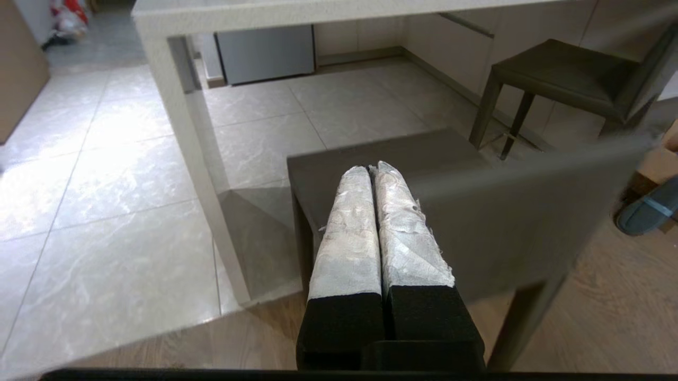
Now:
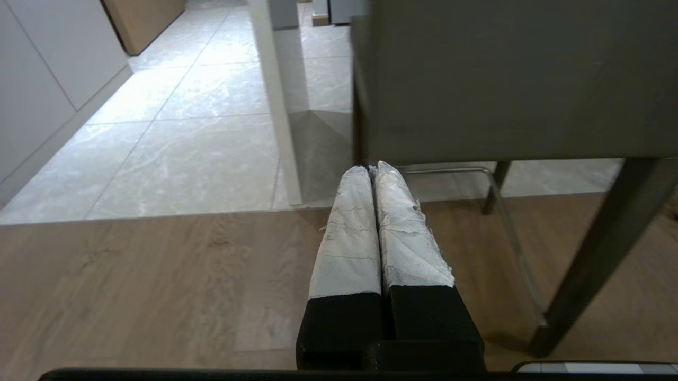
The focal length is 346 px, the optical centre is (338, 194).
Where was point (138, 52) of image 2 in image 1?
[4, 140]
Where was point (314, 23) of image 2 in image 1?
[210, 84]
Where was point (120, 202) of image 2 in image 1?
[36, 349]
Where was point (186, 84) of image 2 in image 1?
[80, 177]
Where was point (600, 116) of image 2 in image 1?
[515, 275]
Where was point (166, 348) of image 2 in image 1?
out of view
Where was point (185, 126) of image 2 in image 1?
[95, 232]
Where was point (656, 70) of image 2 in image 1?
[543, 249]
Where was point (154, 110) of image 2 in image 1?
[48, 216]
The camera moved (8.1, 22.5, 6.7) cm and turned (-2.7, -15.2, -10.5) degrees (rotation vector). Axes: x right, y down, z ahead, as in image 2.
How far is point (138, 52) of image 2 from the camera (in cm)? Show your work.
Match in image 1: (4, 140)
Lens distortion: small
Corrected for the turn = (4, 140) rotated by (2.7, 15.2, 10.5) degrees = (158, 92)
Parallax in y = 92 - 52 = 40 px
Pixels from centre = 92 - 194 = -102 px
Depth = (focal length × move down - pixels from centre × move ahead) / parallax = (346 × 22.5 - (-102) × 6.7) / 40 = (7785 - (-683.4)) / 40 = 8468.4 / 40 = 211.7 cm
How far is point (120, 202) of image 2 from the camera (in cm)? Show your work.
Match in image 1: (36, 349)
Lens distortion: small
Corrected for the turn = (36, 349) rotated by (2.7, 15.2, 10.5) degrees = (156, 266)
Parallax in y = 266 - 202 = 64 px
Pixels from centre = 266 - 194 = 72 px
Depth = (focal length × move down - pixels from centre × move ahead) / parallax = (346 × 22.5 - 72 × 6.7) / 64 = (7785 - 482.4) / 64 = 7302.6 / 64 = 114.1 cm
